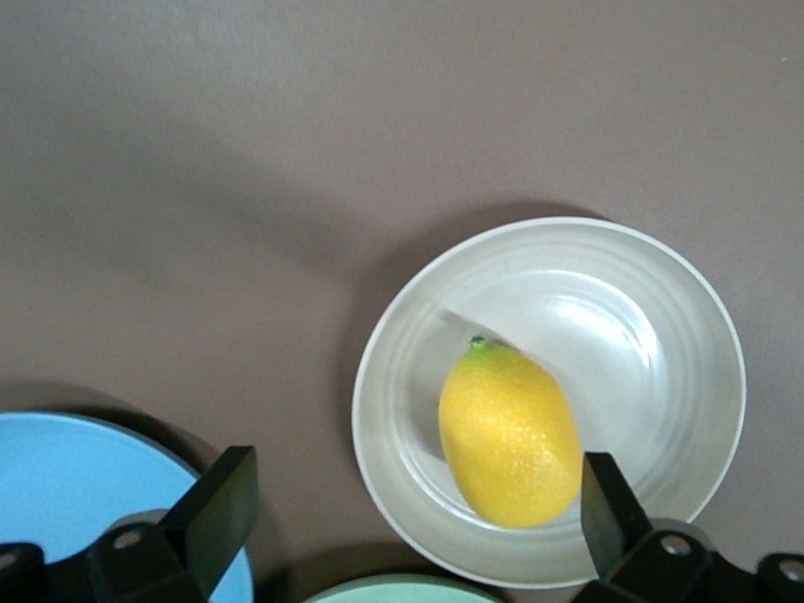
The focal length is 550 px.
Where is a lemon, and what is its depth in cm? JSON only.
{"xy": [512, 448], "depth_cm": 23.5}
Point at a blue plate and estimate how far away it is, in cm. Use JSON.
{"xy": [73, 475], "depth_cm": 27.9}
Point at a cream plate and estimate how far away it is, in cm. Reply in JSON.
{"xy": [595, 299], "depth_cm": 28.1}
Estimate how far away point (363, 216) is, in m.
0.271
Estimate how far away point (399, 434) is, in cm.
28.1
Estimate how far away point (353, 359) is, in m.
0.285
